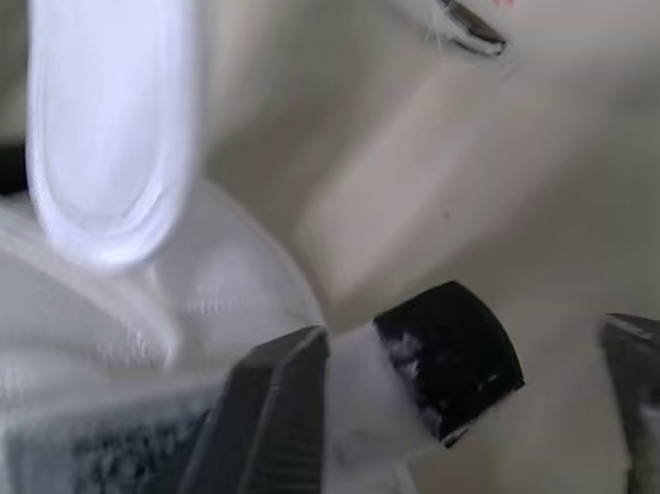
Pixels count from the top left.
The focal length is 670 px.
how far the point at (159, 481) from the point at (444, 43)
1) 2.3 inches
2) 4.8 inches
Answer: 2) 4.8 inches
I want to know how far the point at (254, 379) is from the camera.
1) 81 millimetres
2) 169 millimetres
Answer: 1) 81 millimetres
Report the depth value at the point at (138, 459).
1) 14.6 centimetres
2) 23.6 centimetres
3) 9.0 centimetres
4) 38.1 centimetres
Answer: 3) 9.0 centimetres
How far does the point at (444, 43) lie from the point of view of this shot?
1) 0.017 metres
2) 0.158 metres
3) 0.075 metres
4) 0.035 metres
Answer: 2) 0.158 metres
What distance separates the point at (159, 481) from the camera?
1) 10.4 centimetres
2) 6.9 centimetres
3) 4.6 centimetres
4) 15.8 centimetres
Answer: 2) 6.9 centimetres
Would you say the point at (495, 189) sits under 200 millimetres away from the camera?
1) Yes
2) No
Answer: 1) Yes
